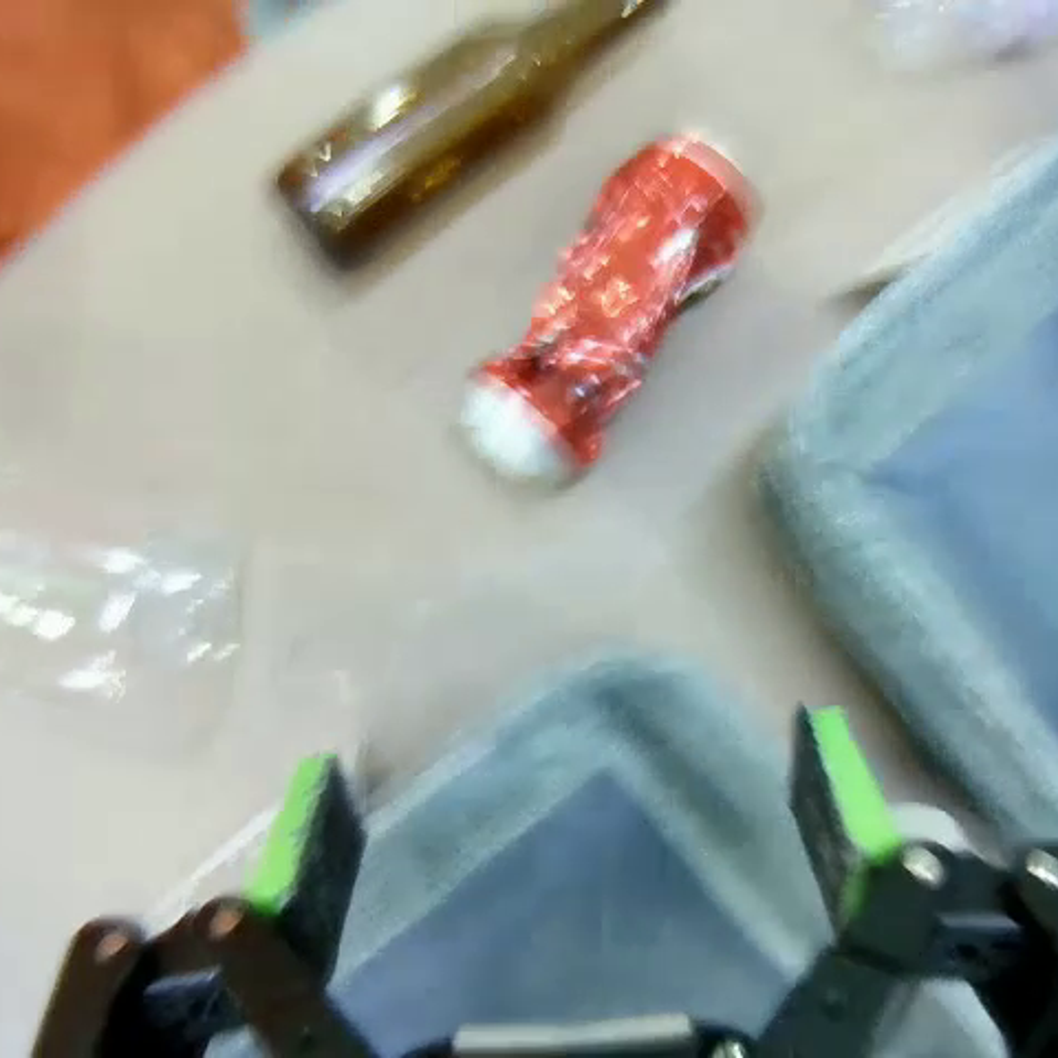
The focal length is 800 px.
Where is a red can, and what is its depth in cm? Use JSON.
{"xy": [609, 300], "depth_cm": 26.1}
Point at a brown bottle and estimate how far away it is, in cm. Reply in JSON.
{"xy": [457, 100], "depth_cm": 28.5}
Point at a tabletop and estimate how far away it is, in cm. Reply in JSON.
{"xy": [223, 439], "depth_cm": 30.6}
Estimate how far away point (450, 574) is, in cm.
29.1
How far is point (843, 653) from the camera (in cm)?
27.7
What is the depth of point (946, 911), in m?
0.085
